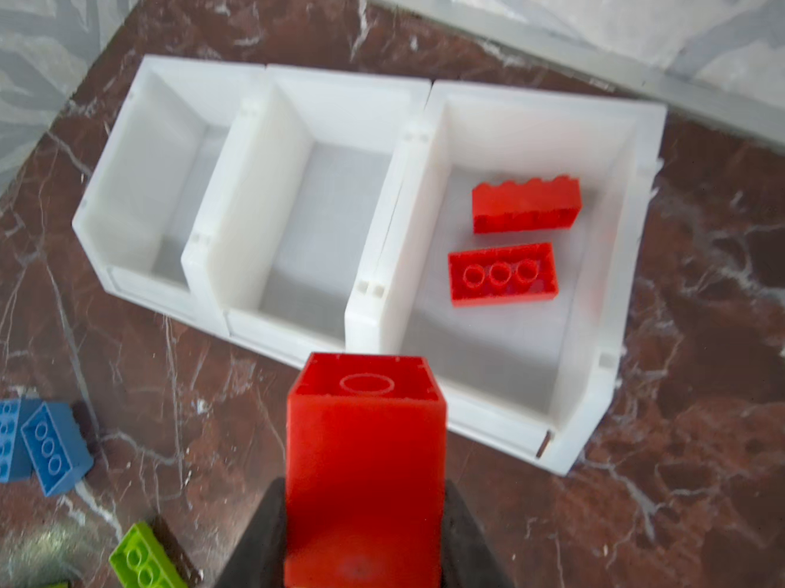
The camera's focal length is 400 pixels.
Length of the blue brick at x=52, y=436 (longest side) in centimeters? 7.0 cm
Out of the green lego at x=154, y=585 and the red lego at x=366, y=407, which is closer in? The red lego
Depth to the blue brick at x=52, y=436, please. (in centimeters) 33.4 cm
how far between the green lego at x=154, y=585 and the red lego at x=366, y=407
(in centimeters) 32.3 cm
